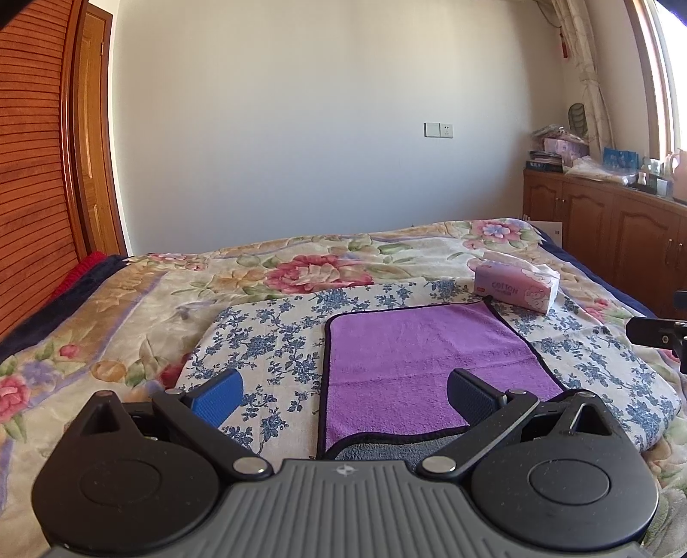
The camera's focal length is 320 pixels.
estimated depth of the tissue box at x=515, y=286 (cm): 52.3
depth to the point at x=579, y=330 (cm): 43.4
depth of the bed at x=129, y=296 (cm): 64.9
lens-to-blue-flowered cloth at x=266, y=344 distance (cm): 48.2
estimated depth of the purple towel at x=430, y=369 (cm): 38.8
